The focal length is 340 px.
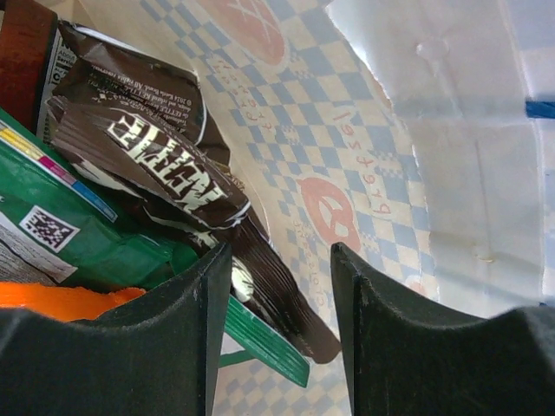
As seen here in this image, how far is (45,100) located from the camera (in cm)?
18.4

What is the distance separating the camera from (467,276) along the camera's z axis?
4.90 inches

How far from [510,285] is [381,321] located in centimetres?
6.6

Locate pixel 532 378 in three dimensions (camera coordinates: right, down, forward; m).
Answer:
(0.025, 0.017, 0.034)

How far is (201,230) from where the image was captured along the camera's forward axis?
134 millimetres

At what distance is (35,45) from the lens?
0.175 m

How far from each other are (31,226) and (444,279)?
147mm

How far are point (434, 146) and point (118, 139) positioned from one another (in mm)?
101

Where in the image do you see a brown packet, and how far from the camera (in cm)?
(166, 165), 11.7 cm

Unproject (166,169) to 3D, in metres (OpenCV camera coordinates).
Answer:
(-0.040, -0.015, 0.117)

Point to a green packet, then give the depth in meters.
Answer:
(88,238), 0.109 meters

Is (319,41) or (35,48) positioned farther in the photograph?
(35,48)

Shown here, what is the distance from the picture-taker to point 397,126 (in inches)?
4.33

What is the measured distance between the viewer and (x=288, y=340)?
0.160 metres

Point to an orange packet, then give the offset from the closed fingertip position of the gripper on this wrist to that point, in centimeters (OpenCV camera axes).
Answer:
[52, 299], offset (-7.0, 1.1, -4.7)

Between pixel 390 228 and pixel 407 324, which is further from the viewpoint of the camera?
pixel 390 228

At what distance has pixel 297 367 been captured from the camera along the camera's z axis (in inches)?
6.17

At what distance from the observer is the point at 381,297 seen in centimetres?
8.5

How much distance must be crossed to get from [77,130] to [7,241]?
43mm

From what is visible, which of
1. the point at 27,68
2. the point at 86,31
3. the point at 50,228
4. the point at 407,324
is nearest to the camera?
the point at 407,324
